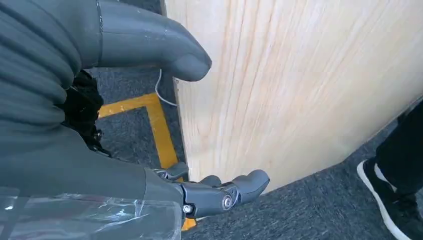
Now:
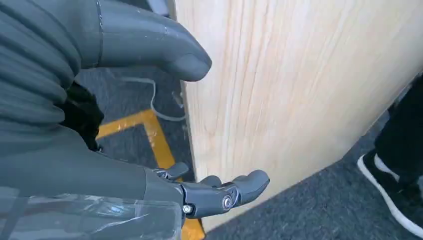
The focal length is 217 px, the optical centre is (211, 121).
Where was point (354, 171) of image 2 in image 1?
[353, 176]
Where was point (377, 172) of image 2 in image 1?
[375, 180]
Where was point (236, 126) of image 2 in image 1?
[232, 127]
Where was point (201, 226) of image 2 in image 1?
hidden
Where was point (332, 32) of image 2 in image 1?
[343, 40]
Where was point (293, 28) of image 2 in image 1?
[300, 34]
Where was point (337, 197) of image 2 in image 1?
[331, 200]
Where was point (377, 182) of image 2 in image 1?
[374, 190]
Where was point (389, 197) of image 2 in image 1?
[384, 206]
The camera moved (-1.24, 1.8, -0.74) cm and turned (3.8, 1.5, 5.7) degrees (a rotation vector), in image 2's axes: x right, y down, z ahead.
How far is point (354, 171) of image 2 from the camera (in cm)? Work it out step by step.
Match in image 1: (353, 176)
Lens distortion: small
With the camera's turn undone = (353, 176) rotated by (-3.8, -1.5, -5.7) degrees = (353, 176)
Shift in y = 176 - 171 = 5 px, too small to triangulate
Depth ≈ 82.3 cm
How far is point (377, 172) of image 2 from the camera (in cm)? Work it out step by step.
Match in image 1: (375, 180)
Lens distortion: small
With the camera's turn undone = (375, 180) rotated by (-3.8, -1.5, -5.7) degrees = (375, 178)
Shift in y = 178 - 172 = 6 px, too small to triangulate
Depth ≈ 74.8 cm
